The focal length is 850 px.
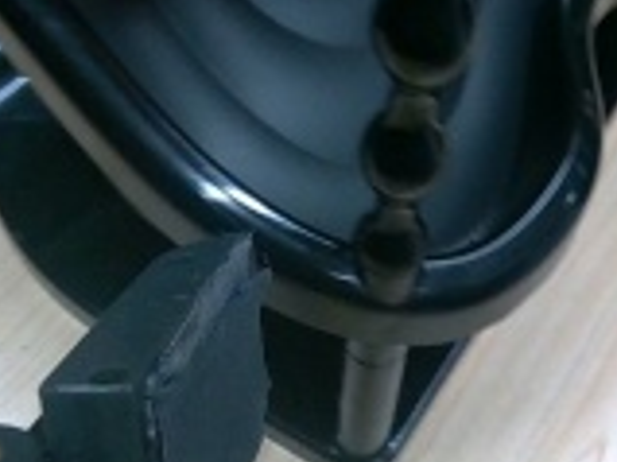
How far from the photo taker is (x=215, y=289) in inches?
3.74

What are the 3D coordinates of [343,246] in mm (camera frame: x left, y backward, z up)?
(-8, -181, -3)

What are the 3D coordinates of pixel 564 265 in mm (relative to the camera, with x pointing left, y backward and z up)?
(-99, -316, -13)

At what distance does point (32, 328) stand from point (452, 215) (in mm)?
165

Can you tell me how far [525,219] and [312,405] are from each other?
0.109 meters

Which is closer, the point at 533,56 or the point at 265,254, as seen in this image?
the point at 265,254

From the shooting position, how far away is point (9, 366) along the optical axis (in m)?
0.291

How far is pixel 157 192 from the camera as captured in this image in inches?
7.06

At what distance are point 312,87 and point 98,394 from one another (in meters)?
0.140

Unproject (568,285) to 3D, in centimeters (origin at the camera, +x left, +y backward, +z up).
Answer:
(-9.9, -31.0, -2.0)

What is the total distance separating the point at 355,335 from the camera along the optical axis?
189 mm

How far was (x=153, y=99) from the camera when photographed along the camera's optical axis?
180mm

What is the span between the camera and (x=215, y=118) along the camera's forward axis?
187 mm

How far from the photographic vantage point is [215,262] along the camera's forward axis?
101 mm

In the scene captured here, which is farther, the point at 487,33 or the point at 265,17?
the point at 487,33

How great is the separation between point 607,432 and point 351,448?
0.092m

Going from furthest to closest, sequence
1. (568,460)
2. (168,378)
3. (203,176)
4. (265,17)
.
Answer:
1. (568,460)
2. (265,17)
3. (203,176)
4. (168,378)

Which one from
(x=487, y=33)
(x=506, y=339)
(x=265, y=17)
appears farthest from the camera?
(x=506, y=339)

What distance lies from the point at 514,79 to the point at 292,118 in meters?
0.065

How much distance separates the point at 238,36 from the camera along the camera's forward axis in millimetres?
203

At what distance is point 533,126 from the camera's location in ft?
0.702
